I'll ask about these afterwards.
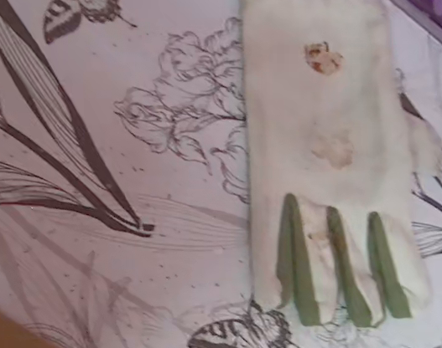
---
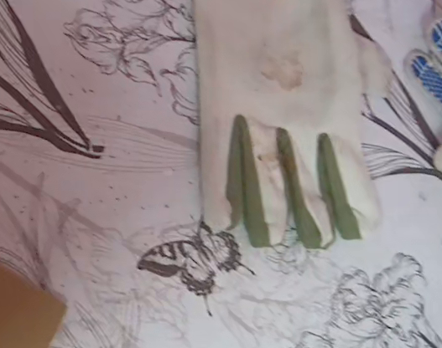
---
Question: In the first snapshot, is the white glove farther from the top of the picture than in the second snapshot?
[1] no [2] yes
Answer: [2]

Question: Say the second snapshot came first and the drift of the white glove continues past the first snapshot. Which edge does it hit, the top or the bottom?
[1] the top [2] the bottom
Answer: [2]

